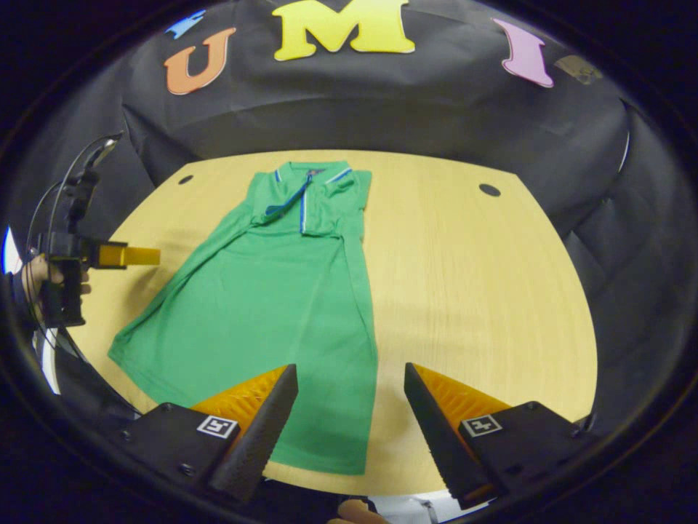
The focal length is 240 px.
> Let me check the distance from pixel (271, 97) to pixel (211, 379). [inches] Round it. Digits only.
27
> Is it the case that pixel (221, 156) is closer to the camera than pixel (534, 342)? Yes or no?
no
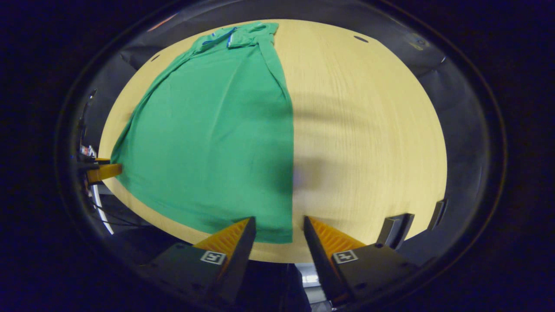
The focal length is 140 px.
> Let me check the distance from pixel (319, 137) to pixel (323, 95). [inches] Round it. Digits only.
3
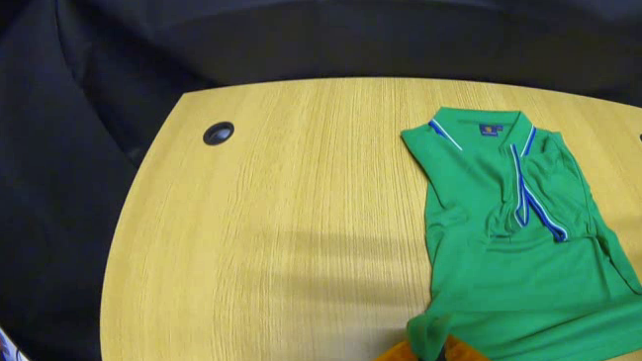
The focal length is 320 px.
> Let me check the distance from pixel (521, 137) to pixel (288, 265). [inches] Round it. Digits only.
15
